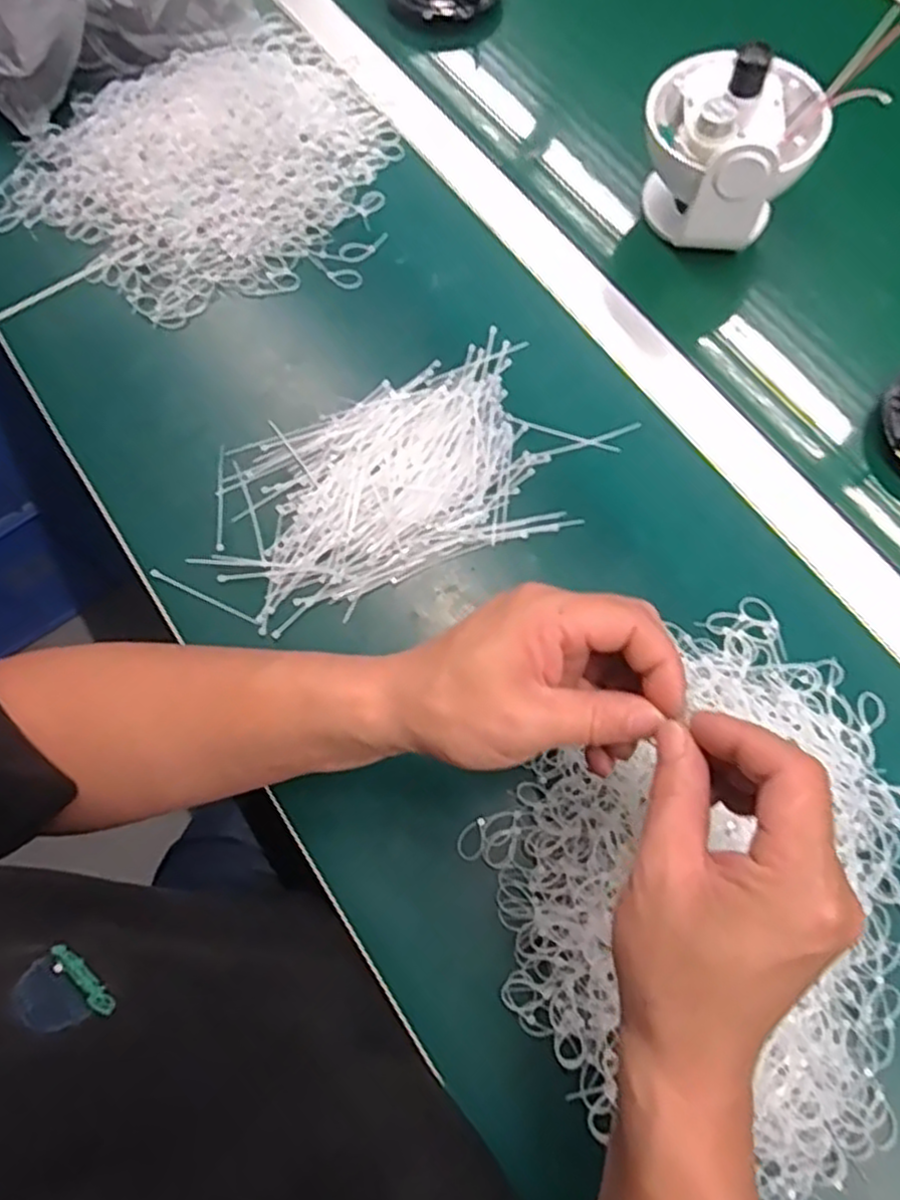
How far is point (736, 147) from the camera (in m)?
0.463
